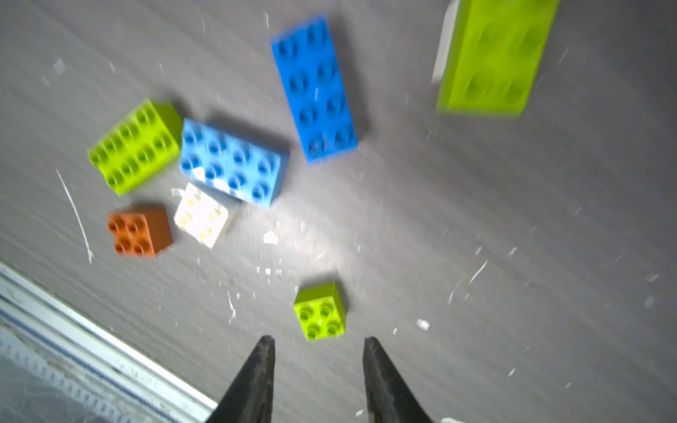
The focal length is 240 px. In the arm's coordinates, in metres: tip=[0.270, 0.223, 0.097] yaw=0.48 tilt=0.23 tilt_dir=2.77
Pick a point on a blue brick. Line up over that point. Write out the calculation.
Blue brick: pixel (304, 53)
Where the gripper would land: (355, 251)
Gap right in the picture ≈ -0.029 m
Gap up in the picture ≈ 0.115 m
Picture right, in the arm's axes = (cos(yaw), sin(yaw)) = (cos(0.48), sin(0.48)) = (0.887, 0.462)
Picture up, in the arm's axes = (-sin(yaw), cos(yaw)) = (-0.462, 0.887)
Move = gap right · picture right + gap up · picture up = -0.029 · (0.887, 0.462) + 0.115 · (-0.462, 0.887) = (-0.079, 0.089) m
New position = tip + move = (0.270, 0.223) + (-0.079, 0.089) = (0.191, 0.312) m
Length of the move = √((-0.079)² + 0.089²) = 0.119 m
Lined up before moving (within 0.02 m)? 0.119 ≥ 0.02, so no
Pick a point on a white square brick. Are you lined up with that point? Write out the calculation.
White square brick: pixel (203, 216)
Where the gripper would land: (355, 251)
Gap right in the picture ≈ -0.105 m
Gap up in the picture ≈ 0.025 m
Picture right, in the arm's axes = (cos(yaw), sin(yaw)) = (cos(0.48), sin(0.48)) = (0.887, 0.462)
Picture up, in the arm's axes = (-sin(yaw), cos(yaw)) = (-0.462, 0.887)
Move = gap right · picture right + gap up · picture up = -0.105 · (0.887, 0.462) + 0.025 · (-0.462, 0.887) = (-0.105, -0.026) m
New position = tip + move = (0.270, 0.223) + (-0.105, -0.026) = (0.165, 0.197) m
Length of the move = √((-0.105)² + (-0.026)²) = 0.108 m
Lined up (within 0.02 m)? 0.108 ≥ 0.02, so no
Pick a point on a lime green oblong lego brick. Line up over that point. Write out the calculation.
Lime green oblong lego brick: pixel (139, 146)
Where the gripper would land: (355, 251)
Gap right in the picture ≈ -0.141 m
Gap up in the picture ≈ 0.069 m
Picture right, in the arm's axes = (cos(yaw), sin(yaw)) = (cos(0.48), sin(0.48)) = (0.887, 0.462)
Picture up, in the arm's axes = (-sin(yaw), cos(yaw)) = (-0.462, 0.887)
Move = gap right · picture right + gap up · picture up = -0.141 · (0.887, 0.462) + 0.069 · (-0.462, 0.887) = (-0.157, -0.004) m
New position = tip + move = (0.270, 0.223) + (-0.157, -0.004) = (0.113, 0.219) m
Length of the move = √((-0.157)² + (-0.004)²) = 0.157 m
Lined up before moving (within 0.02 m)? 0.157 ≥ 0.02, so no
